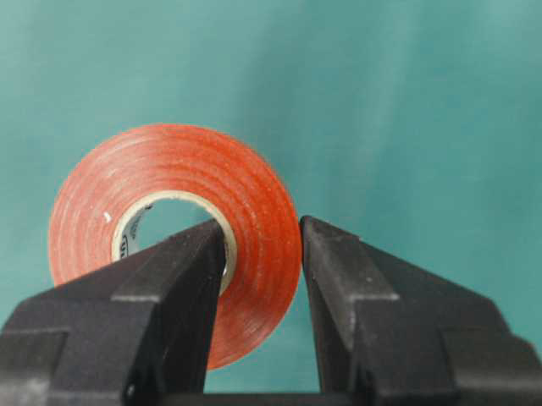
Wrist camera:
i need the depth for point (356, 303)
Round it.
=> I'd say 9 centimeters.
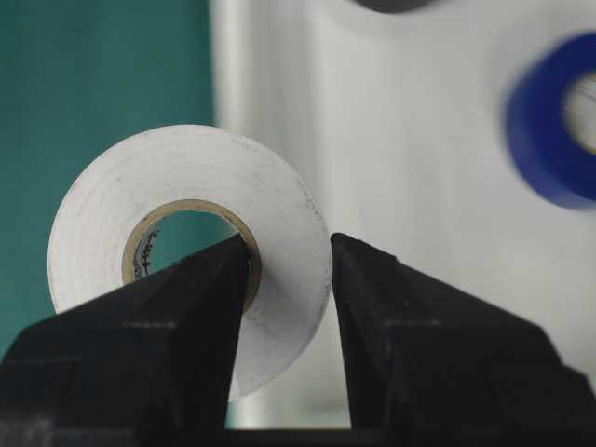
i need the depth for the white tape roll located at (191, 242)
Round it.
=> I'd say 24 centimeters.
